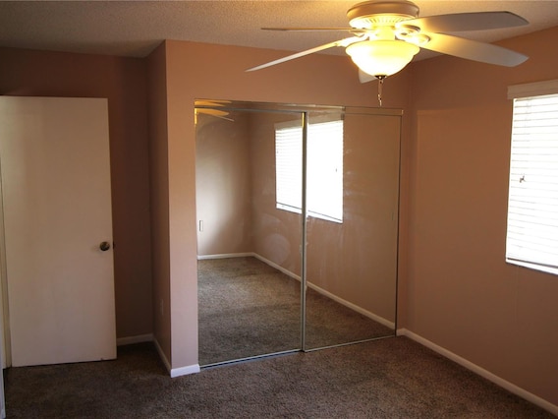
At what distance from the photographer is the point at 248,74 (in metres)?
3.62

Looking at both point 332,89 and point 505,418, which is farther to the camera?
point 332,89

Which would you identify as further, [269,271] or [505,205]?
[269,271]

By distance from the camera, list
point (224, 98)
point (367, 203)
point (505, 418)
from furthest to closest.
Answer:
point (367, 203) > point (224, 98) > point (505, 418)

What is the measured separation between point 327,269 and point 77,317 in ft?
6.58

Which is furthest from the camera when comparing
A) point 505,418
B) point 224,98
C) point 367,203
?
point 367,203

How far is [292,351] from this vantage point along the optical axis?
4.01 m

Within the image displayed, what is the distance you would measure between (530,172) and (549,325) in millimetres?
954

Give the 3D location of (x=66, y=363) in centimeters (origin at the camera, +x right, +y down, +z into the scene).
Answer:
(-163, 118, 384)

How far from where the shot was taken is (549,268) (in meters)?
3.07

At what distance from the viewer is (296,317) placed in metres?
4.07

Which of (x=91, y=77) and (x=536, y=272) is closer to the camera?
(x=536, y=272)

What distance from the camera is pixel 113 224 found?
412cm

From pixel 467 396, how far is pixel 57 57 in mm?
3808

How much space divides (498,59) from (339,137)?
6.78 feet

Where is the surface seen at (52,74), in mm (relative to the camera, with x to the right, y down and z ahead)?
(-1722, -1027, 3809)

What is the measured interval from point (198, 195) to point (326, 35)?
1.42 metres

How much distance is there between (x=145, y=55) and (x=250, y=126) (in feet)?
3.40

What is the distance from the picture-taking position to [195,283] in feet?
11.9

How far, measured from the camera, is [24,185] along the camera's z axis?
12.0ft

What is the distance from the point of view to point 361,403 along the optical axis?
10.5 feet

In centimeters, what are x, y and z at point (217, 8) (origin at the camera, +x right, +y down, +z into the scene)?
(-32, -105, 262)

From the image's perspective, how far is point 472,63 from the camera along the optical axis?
355 cm
